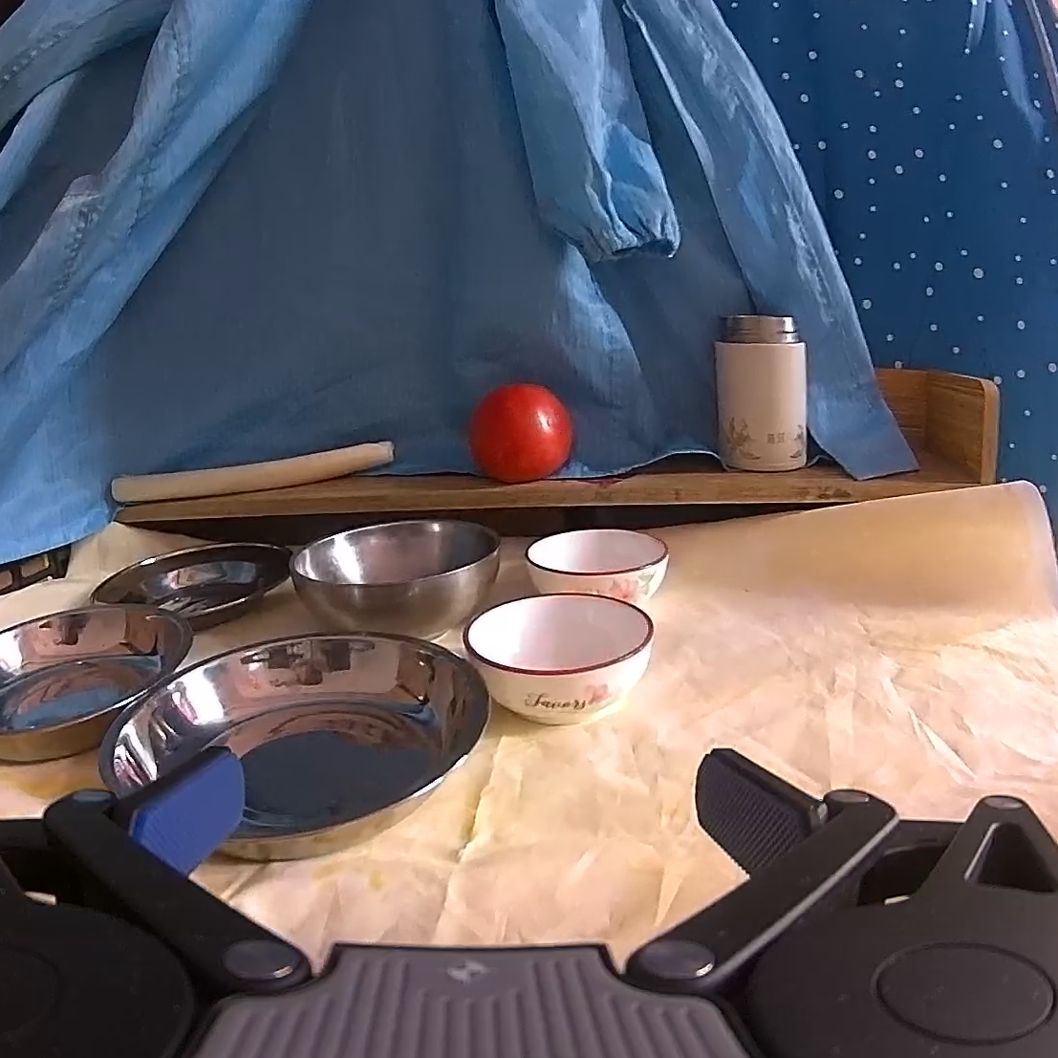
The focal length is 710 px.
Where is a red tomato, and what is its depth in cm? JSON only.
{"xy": [521, 433], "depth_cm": 46.7}
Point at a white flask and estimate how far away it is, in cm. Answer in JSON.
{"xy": [760, 395], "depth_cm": 44.7}
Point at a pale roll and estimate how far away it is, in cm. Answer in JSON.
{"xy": [251, 474], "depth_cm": 53.2}
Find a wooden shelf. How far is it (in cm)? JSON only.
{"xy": [557, 493], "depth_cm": 46.9}
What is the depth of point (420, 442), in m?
0.55
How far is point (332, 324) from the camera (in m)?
0.53
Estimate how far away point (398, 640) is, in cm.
32.9
